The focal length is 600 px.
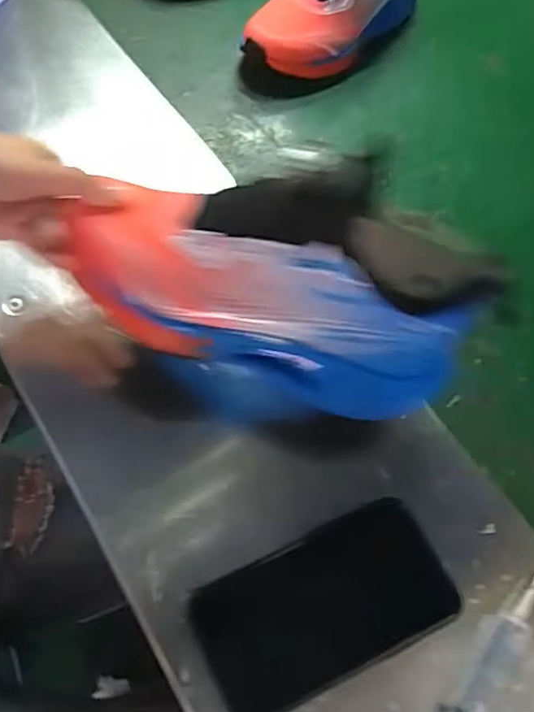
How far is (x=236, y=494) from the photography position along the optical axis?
1.351 ft

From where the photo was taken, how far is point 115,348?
47.8cm

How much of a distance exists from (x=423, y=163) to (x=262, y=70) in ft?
0.609

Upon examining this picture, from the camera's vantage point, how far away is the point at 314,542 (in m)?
0.381

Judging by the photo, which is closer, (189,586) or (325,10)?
(189,586)

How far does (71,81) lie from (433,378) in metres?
0.425

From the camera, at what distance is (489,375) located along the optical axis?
0.501 meters

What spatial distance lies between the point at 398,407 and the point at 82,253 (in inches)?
8.28

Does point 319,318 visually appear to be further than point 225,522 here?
No

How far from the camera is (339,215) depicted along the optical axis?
1.046ft

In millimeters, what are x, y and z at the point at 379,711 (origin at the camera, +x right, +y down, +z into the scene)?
(54, 190, 360)

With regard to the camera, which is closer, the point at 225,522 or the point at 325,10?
the point at 225,522

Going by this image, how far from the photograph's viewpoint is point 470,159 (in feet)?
1.989

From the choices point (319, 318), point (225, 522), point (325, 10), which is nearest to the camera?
point (319, 318)

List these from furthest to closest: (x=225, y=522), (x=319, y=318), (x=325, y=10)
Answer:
(x=325, y=10)
(x=225, y=522)
(x=319, y=318)

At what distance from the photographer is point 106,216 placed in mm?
339

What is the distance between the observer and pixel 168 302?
0.344 meters

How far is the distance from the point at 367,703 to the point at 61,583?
0.280m

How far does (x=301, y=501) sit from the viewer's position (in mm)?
413

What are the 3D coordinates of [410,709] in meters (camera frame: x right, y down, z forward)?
(0.071, 0.189, 0.364)

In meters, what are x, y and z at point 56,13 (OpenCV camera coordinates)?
(-0.227, -0.367, 0.578)

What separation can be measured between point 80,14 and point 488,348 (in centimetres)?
50.7

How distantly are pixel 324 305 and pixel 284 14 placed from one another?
15.64 inches
